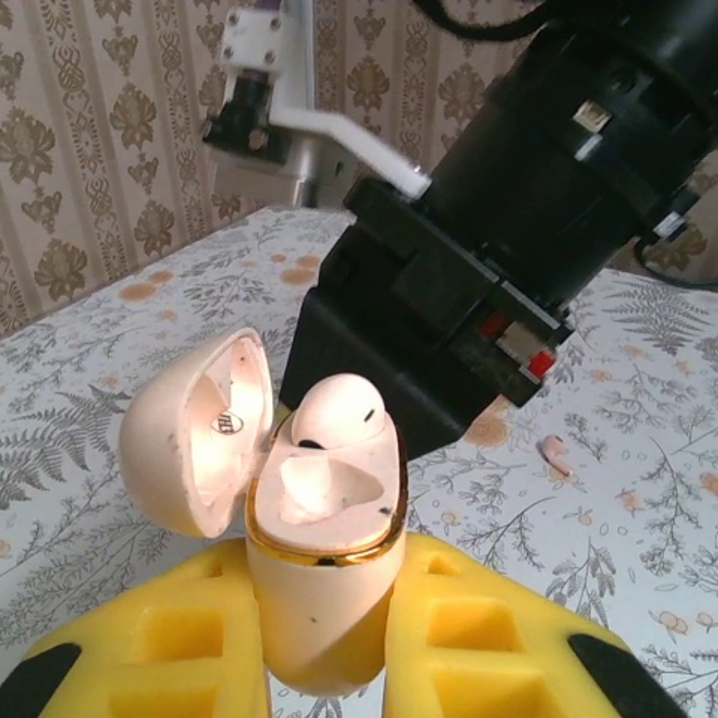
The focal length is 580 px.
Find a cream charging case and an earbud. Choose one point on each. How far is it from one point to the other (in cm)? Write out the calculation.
Cream charging case: pixel (322, 477), depth ≈ 8.5 cm
Earbud: pixel (341, 412), depth ≈ 9.4 cm
Difference across the image ≈ 0.9 cm
Depth difference = 9.4 - 8.5 = 0.9 cm
Total distance = sqrt(difference across the image^2 + depth difference^2) = sqrt(0.9^2 + 0.9^2) = 1.3 cm
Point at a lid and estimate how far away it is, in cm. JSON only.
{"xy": [175, 412], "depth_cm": 7.2}
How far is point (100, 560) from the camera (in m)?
0.365
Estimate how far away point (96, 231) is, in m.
0.681
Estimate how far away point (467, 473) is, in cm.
41.7
